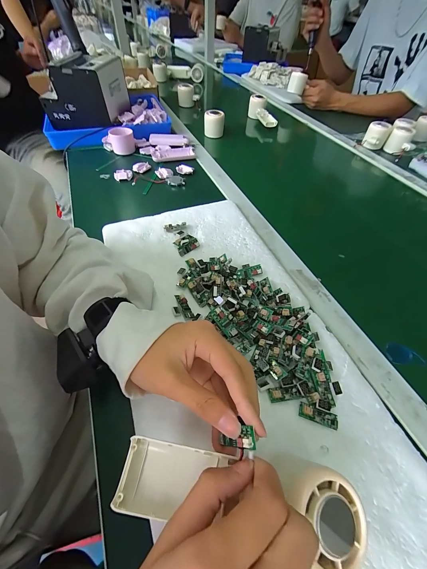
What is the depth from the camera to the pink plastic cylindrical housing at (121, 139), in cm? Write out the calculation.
Opposite edges: (122, 126), (121, 155)
Real size across the view ≈ 7.4 cm
Size in the image = √((122 - 121)² + (155 - 126)²) = 29 px
Focal length ≈ 230 px
Distance = focal length × real size / size in the image = 230 × 7.4 / 29 = 58.7 cm
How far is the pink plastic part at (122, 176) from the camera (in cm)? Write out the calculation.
Opposite edges: (113, 176), (132, 174)
Real size across the view ≈ 4.4 cm
Size in the image = √((132 - 113)² + (176 - 174)²) = 19 px
Distance = focal length × real size / size in the image = 230 × 4.4 / 19 = 53.3 cm
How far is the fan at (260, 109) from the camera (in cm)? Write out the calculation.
Opposite edges: (252, 94), (270, 128)
Real size across the view ≈ 12.7 cm
Size in the image = √((270 - 252)² + (128 - 94)²) = 38 px
Distance = focal length × real size / size in the image = 230 × 12.7 / 38 = 76.9 cm
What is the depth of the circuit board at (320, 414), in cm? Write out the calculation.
Opposite edges: (299, 407), (338, 423)
Real size across the view ≈ 4.2 cm
Size in the image = √((338 - 299)² + (423 - 407)²) = 42 px
Distance = focal length × real size / size in the image = 230 × 4.2 / 42 = 23.0 cm
